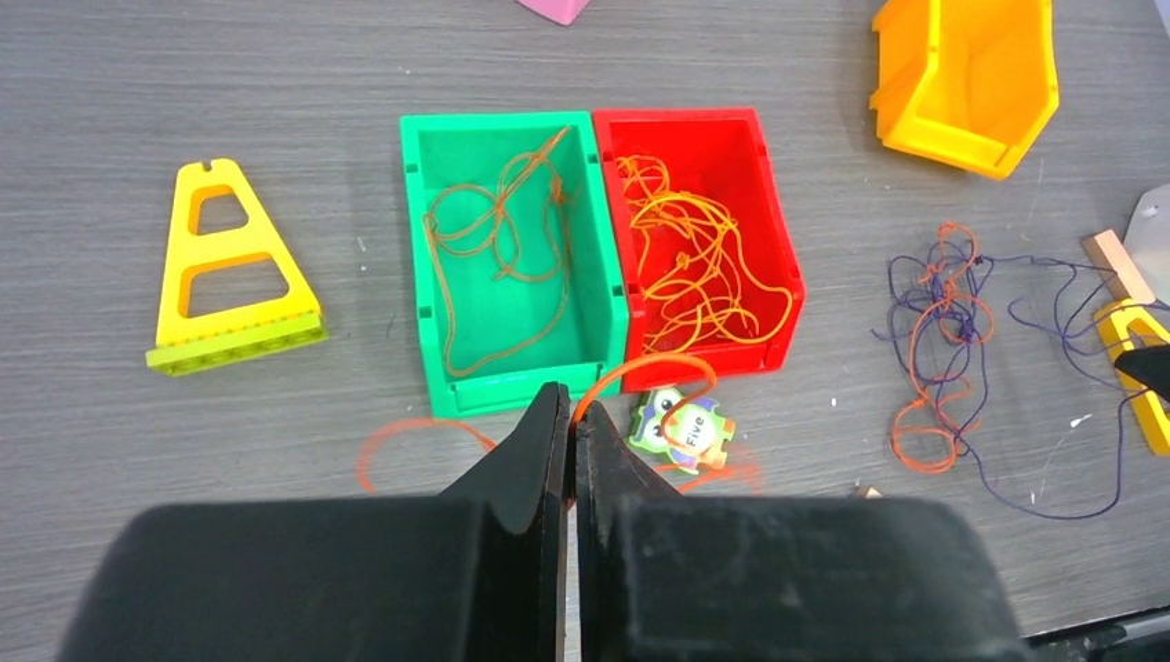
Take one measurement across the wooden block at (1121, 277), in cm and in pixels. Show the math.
Actual size ≈ 6.9 cm
Edge pixels: (1096, 235), (1137, 302)
Size in pixels = √((1137 − 1096)² + (302 − 235)²) = 79 px
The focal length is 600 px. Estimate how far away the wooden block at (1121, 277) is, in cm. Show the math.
Distance = focal length × actual size ÷ size in pixels = 600 × 6.9 ÷ 79 = 52.4 cm
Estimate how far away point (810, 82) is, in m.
0.533
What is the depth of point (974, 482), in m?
0.468
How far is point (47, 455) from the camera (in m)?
0.344
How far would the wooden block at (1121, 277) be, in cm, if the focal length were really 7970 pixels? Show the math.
Distance = focal length × actual size ÷ size in pixels = 7970 × 6.9 ÷ 79 = 696.1 cm
